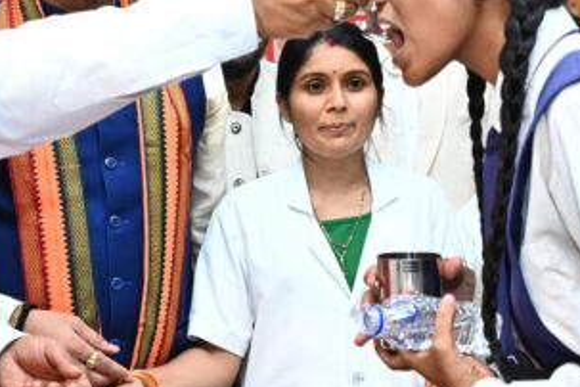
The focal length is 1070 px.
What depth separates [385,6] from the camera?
73.8 inches

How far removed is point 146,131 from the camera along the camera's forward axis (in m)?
2.41

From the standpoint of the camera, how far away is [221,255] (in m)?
2.61

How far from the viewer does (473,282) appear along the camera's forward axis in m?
2.10

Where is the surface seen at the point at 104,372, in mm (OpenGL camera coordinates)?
(-376, -362, -2174)

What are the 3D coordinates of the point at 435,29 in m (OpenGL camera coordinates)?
(0.24, 0.28, -1.82)

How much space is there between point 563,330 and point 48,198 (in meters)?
1.20

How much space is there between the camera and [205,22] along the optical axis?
1466 mm

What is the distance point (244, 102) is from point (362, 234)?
91cm

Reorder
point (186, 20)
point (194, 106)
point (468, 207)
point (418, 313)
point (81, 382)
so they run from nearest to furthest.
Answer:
point (186, 20) → point (418, 313) → point (81, 382) → point (194, 106) → point (468, 207)

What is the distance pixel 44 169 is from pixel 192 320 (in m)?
0.51

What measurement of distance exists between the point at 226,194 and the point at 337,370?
55cm

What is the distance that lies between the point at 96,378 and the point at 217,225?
615 millimetres

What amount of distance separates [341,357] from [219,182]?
0.53 meters

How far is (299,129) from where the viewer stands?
2.88 meters

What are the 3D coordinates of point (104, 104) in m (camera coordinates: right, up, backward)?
(-0.25, 0.12, -1.43)

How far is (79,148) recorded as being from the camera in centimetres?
236

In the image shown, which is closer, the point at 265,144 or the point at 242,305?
the point at 242,305

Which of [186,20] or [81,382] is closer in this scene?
[186,20]

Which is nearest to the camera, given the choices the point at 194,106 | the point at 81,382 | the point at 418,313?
the point at 418,313

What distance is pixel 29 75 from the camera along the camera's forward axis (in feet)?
4.59

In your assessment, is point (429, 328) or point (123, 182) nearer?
point (429, 328)

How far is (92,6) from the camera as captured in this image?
256 centimetres
